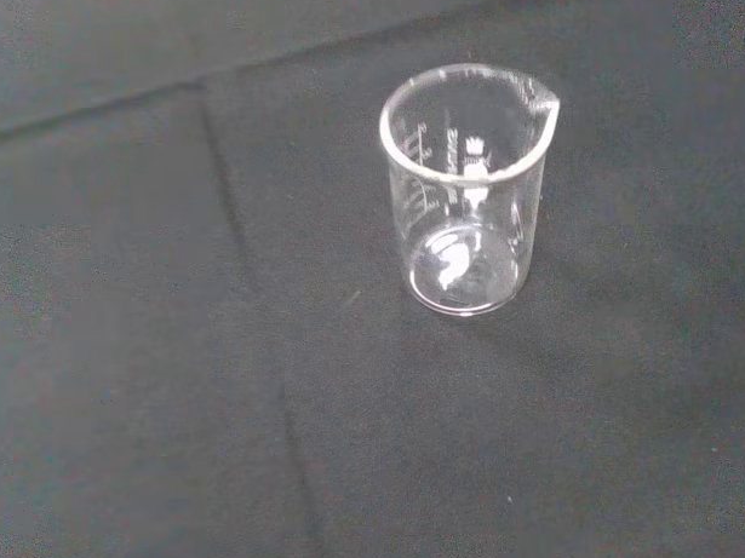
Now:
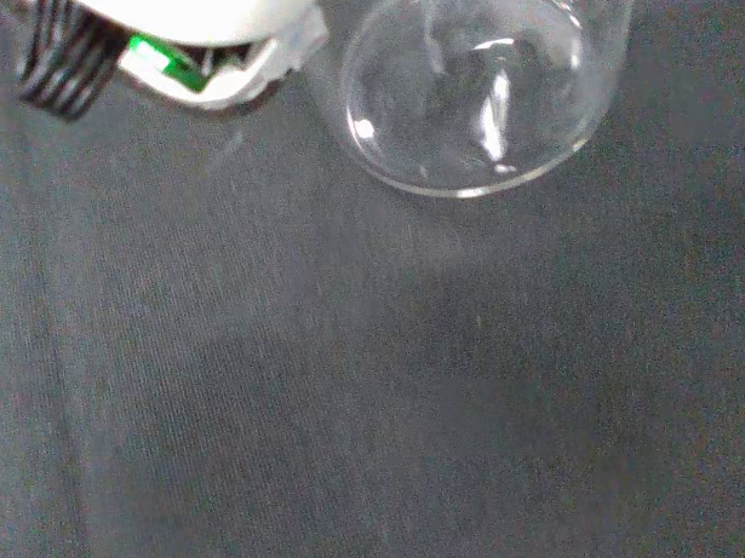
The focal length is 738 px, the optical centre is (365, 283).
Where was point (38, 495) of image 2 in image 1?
[273, 440]
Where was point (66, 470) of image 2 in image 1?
[285, 430]
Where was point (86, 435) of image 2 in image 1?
[293, 416]
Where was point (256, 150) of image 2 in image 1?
[366, 288]
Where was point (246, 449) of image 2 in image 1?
[364, 427]
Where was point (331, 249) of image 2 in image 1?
[401, 341]
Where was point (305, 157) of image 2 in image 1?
[390, 294]
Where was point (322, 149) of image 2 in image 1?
[398, 290]
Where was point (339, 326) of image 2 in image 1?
[405, 377]
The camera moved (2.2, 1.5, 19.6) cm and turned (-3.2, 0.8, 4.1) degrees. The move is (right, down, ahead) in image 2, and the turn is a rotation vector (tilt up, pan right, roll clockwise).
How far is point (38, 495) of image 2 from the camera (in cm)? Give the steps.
Same point in image 1: (273, 440)
Lens distortion: small
With the camera's turn undone = (273, 440) rotated by (3.2, -0.8, -4.1) degrees = (273, 404)
Disparity in x = 273 - 38 = 235 px
Pixels from centre = 273 - 365 = -92 px
Depth = (focal length * move right - pixels from centre * move ahead) / disparity = (738 * 2.2 - (-92) * 19.6) / 235 = (1623.6 - (-1803.2)) / 235 = 3426.8 / 235 = 14.6 cm
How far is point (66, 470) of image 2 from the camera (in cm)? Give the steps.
Same point in image 1: (285, 430)
Lens distortion: small
With the camera's turn undone = (285, 430) rotated by (3.2, -0.8, -4.1) degrees = (285, 393)
Disparity in x = 285 - 66 = 219 px
Pixels from centre = 285 - 365 = -80 px
Depth = (focal length * move right - pixels from centre * move ahead) / disparity = (738 * 2.2 - (-80) * 19.6) / 219 = (1623.6 - (-1568)) / 219 = 3191.6 / 219 = 14.6 cm
